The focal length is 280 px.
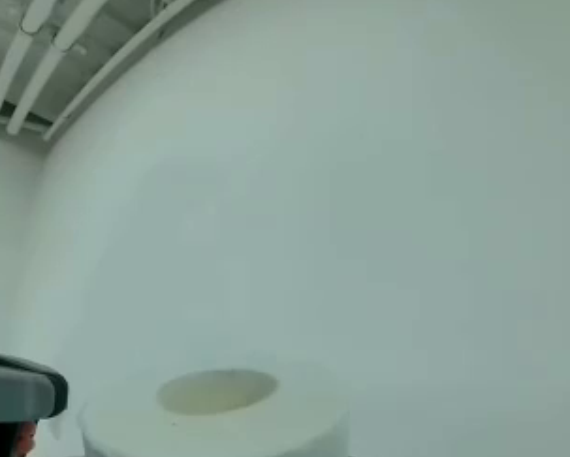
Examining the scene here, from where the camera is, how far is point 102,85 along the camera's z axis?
1377 millimetres

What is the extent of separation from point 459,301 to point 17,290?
79.66 inches

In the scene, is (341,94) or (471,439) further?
(341,94)

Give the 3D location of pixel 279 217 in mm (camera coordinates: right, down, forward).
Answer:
(-9, -20, 511)

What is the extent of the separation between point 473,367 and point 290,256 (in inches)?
11.86

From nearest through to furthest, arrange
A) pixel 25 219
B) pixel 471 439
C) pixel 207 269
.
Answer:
pixel 471 439 < pixel 207 269 < pixel 25 219

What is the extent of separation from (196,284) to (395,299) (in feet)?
1.199

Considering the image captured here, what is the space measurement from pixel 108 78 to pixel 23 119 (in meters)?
0.726

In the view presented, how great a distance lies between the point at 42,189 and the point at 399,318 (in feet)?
6.808

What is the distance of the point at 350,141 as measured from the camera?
1.660 feet

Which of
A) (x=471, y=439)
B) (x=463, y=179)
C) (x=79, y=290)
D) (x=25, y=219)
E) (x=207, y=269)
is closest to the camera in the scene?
(x=471, y=439)

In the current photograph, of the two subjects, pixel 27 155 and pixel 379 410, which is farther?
pixel 27 155

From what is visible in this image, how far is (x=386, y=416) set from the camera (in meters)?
0.306

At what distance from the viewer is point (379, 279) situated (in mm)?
392

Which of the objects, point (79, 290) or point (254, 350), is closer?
point (254, 350)

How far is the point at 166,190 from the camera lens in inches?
27.99

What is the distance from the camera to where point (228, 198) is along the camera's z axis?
23.15 inches

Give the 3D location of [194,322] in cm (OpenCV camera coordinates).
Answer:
(-17.1, 17.6, 50.3)

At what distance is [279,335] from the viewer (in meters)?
0.420

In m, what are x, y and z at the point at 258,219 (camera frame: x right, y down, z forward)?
(-0.047, -0.018, 0.530)

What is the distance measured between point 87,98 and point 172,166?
4.093ft

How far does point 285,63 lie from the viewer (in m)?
0.674

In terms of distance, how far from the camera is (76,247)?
90.3 cm
